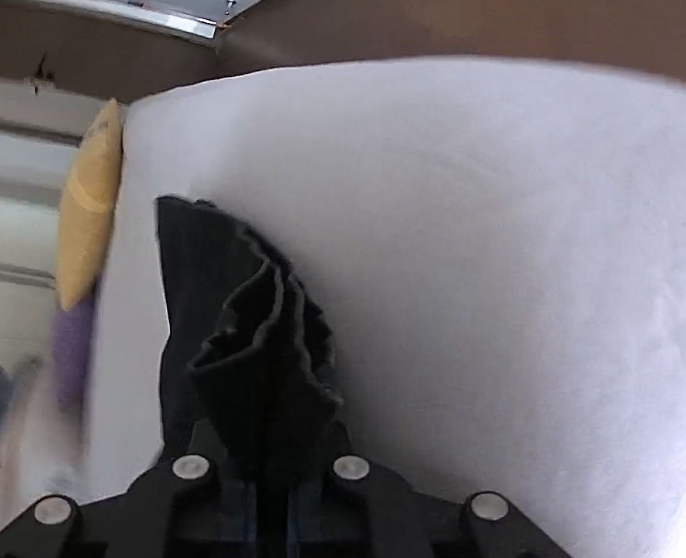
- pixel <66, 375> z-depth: 104.2 cm
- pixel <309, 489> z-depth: 8.0 cm
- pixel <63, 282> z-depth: 88.5 cm
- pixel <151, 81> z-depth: 209.8 cm
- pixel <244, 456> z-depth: 8.2 cm
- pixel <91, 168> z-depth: 78.9 cm
